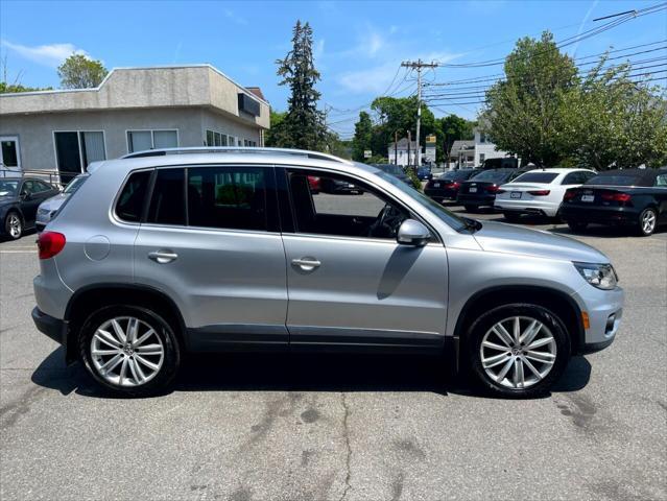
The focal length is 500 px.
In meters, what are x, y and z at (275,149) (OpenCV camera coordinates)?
(-0.49, -0.84, 4.20)

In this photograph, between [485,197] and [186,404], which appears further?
[485,197]

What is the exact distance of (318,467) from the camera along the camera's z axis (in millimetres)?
2990

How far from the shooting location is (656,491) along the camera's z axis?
108 inches

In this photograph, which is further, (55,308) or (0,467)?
(55,308)

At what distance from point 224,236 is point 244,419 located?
1313 millimetres

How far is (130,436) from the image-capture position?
3.34 meters

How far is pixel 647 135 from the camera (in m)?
18.4

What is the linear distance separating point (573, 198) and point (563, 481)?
413 inches

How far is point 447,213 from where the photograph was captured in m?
4.22

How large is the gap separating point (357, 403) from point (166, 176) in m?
2.24

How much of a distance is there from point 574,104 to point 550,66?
11.9m

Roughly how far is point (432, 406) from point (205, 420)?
1.65 meters

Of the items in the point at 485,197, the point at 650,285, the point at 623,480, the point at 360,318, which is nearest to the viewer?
the point at 623,480

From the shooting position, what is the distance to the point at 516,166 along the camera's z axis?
1097 inches

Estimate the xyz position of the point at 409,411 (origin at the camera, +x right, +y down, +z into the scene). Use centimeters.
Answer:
(55, 117, 364)

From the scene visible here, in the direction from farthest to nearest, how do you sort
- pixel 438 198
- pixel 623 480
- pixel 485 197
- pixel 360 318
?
pixel 438 198, pixel 485 197, pixel 360 318, pixel 623 480

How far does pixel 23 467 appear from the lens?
9.87 ft

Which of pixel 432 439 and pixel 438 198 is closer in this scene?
pixel 432 439

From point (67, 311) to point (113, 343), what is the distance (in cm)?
41

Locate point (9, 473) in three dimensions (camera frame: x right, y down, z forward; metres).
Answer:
(-1.91, 1.31, 2.95)

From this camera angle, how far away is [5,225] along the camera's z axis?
12094 millimetres

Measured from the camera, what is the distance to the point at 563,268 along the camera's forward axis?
363 cm
